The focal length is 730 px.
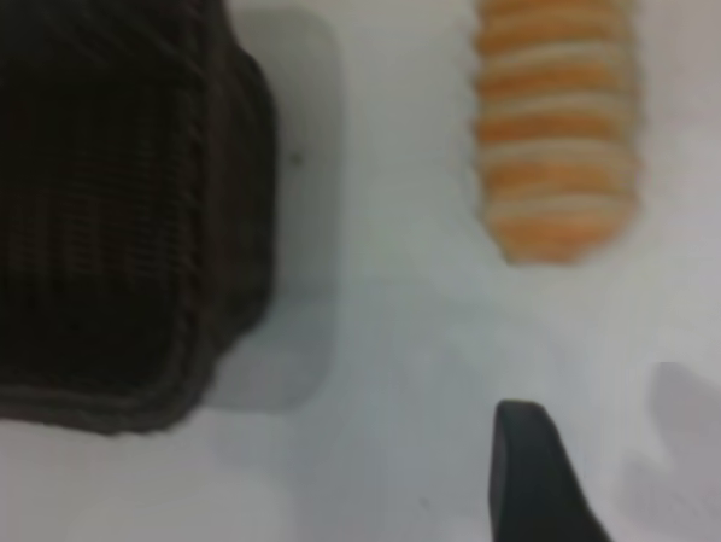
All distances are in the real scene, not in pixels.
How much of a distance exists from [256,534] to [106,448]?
10.2cm

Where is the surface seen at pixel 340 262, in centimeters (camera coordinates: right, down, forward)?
(-0.9, -0.4, 34.7)

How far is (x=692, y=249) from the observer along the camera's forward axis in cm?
28.6

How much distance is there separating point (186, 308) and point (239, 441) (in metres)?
0.12

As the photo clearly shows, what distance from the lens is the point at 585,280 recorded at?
0.30m

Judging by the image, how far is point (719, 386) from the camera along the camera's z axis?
277 mm

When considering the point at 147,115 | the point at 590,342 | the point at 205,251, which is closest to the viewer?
the point at 205,251

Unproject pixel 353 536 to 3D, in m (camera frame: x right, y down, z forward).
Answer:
(-0.003, 0.119, 0.330)

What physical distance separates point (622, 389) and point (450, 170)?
117 mm

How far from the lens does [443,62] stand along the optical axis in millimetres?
336

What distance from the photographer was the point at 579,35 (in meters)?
0.27

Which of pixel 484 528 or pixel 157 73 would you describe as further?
pixel 157 73

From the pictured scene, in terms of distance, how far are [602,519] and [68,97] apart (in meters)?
0.35

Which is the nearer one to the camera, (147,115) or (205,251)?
(205,251)

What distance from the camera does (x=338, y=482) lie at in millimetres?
336

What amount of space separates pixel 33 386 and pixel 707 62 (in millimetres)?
299

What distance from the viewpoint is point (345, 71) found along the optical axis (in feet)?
1.17

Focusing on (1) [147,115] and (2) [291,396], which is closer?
(2) [291,396]

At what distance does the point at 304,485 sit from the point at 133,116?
21.4 cm

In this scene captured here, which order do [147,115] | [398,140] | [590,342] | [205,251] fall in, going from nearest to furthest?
[205,251]
[590,342]
[398,140]
[147,115]

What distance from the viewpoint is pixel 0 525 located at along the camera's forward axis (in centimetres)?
42.2

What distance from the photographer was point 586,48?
0.27m

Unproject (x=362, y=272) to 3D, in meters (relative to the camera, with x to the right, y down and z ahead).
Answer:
(0.001, 0.001, 0.342)
